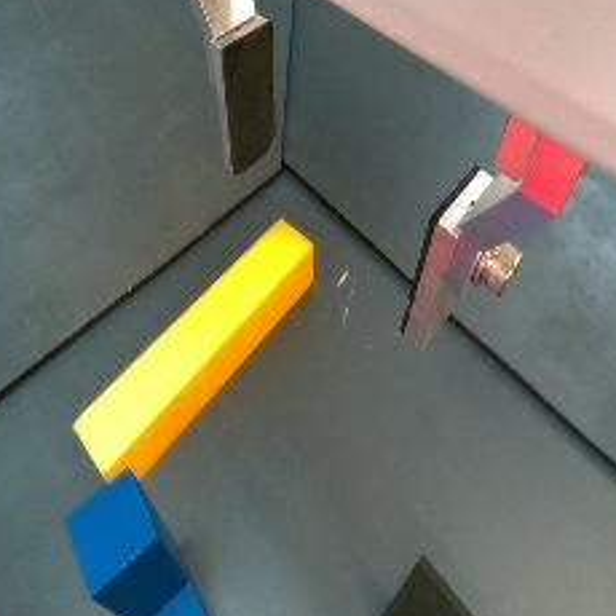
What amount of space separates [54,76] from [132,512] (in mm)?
274

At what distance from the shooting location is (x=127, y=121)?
351 mm

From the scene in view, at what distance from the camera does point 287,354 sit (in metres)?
0.340

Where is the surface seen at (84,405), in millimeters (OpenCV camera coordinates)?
(-170, 56, 313)

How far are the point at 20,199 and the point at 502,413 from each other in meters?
0.386

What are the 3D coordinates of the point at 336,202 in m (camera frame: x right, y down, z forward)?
(0.027, -0.077, 0.411)

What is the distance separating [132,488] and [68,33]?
0.936 ft

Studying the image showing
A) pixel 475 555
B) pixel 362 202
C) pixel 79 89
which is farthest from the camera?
pixel 362 202

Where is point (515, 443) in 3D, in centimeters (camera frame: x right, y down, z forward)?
(15.3, 7.5, 30.9)

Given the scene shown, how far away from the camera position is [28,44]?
0.311 meters

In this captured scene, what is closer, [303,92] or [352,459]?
[352,459]

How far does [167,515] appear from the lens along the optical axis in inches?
10.95

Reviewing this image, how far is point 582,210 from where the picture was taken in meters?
0.301

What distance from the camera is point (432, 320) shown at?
0.134m

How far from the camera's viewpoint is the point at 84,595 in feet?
0.832

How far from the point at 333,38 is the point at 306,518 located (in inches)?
12.14

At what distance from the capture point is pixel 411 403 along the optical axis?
0.323 meters

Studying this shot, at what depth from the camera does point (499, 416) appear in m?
0.319

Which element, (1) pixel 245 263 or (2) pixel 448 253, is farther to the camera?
(1) pixel 245 263

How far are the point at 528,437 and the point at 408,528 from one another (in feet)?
0.358

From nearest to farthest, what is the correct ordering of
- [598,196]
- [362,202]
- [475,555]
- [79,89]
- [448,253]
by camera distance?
[448,253]
[475,555]
[598,196]
[79,89]
[362,202]

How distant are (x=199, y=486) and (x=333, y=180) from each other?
0.244 meters

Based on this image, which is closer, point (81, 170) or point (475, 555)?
point (475, 555)
